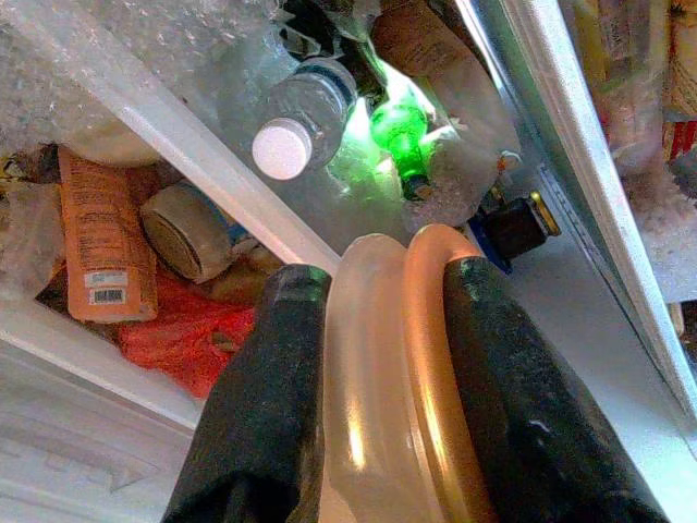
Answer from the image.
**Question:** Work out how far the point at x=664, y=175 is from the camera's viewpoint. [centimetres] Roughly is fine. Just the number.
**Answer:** 22

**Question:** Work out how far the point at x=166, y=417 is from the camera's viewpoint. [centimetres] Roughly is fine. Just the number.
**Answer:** 36

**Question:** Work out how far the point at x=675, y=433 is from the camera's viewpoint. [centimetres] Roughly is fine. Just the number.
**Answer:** 39

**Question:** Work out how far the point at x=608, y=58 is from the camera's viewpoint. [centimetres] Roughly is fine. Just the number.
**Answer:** 20

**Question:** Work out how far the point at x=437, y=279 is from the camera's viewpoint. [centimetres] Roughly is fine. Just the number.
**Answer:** 9

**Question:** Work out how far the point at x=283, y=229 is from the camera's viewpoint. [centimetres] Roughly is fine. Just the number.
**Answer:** 22

